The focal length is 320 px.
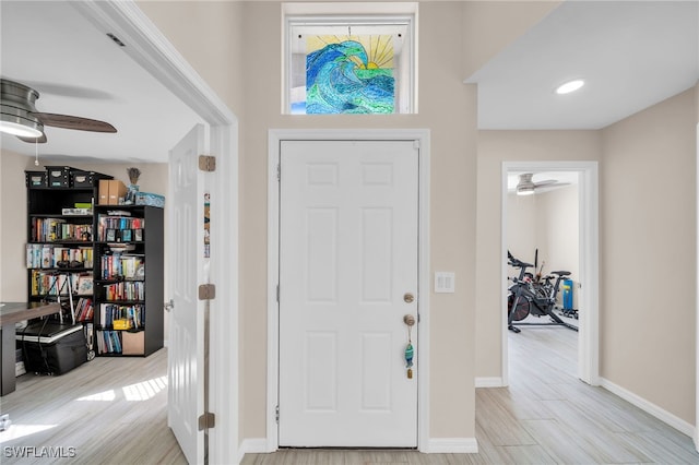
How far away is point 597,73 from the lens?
2.02 m

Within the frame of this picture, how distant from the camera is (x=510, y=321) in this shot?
5.14 meters

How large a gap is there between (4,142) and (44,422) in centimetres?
292

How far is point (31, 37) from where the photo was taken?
1693 millimetres

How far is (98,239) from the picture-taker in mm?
3926

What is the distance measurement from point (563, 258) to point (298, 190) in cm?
667

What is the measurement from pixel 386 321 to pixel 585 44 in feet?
6.20

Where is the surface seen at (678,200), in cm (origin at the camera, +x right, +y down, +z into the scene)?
(241, -24, 238)

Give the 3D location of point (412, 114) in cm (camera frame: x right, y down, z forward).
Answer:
(40, -76, 208)

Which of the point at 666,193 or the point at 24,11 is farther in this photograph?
the point at 666,193

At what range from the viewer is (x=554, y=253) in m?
6.98

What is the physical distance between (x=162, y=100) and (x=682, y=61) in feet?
11.2

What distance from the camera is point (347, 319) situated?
2090mm

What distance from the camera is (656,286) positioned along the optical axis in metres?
2.54

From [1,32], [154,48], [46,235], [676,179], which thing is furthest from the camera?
[46,235]

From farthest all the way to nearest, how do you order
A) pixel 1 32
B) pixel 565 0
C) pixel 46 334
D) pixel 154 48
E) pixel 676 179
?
pixel 46 334, pixel 676 179, pixel 1 32, pixel 565 0, pixel 154 48

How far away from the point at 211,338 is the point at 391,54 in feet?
7.09

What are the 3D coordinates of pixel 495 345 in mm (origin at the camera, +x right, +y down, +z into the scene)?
(1367, 1060, 3043)

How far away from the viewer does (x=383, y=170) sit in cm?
208

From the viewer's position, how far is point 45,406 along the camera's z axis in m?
2.74

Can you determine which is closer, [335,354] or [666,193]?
[335,354]

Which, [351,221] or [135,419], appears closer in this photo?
[351,221]

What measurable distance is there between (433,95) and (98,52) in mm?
1957
